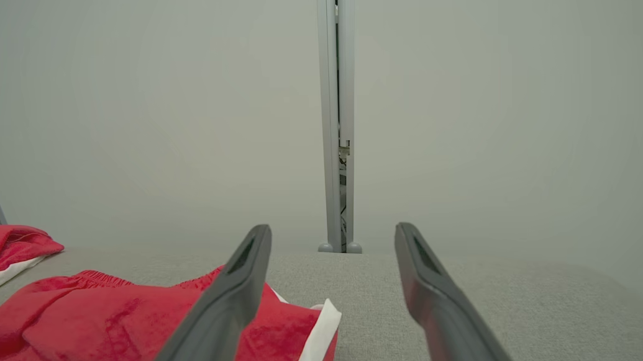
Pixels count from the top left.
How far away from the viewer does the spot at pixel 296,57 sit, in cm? Approximately 64.6 cm
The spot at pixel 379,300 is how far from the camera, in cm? Approximately 35.4 cm
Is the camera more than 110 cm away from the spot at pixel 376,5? Nope
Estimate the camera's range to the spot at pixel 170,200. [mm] Approximately 791 mm
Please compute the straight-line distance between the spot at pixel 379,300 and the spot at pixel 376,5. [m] Approximately 0.541 m
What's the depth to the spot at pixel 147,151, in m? Approximately 0.755 m
